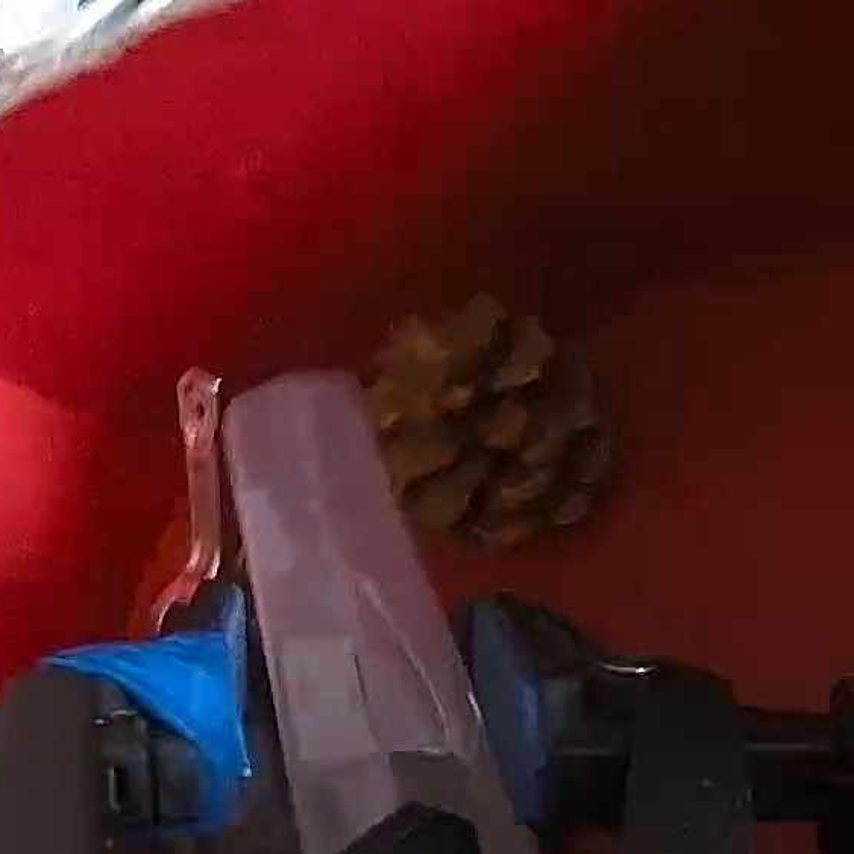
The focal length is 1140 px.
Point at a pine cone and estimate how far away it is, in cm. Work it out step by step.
Position in the image: (489, 436)
Edges: (455, 310), (525, 544)
Size in the image = √((525 − 455)² + (544 − 310)²) = 244 px
Physical size ≈ 4.8 cm
Distance = focal length × physical size / size in the image = 1140 × 4.8 / 244 = 22.4 cm
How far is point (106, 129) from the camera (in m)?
0.193
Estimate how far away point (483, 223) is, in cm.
20.8
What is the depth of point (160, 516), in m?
0.309
